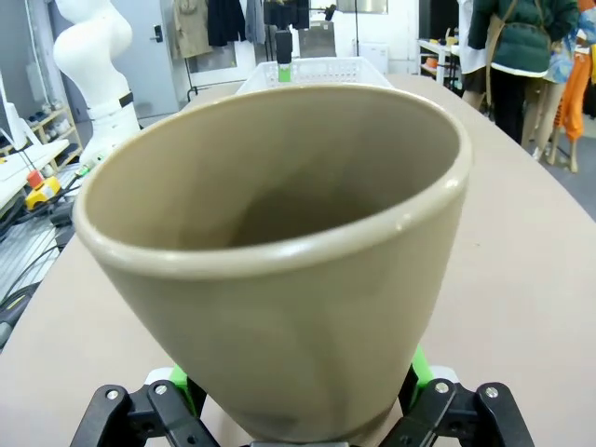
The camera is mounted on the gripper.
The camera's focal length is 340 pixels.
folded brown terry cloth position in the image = Not found
depth of the basket near (311,66) (centimeters) = 62.0
cup in frame = YES
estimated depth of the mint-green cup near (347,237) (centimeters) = Not in the image
the point at (164,172) depth from viewpoint (centimeters) = 9.7
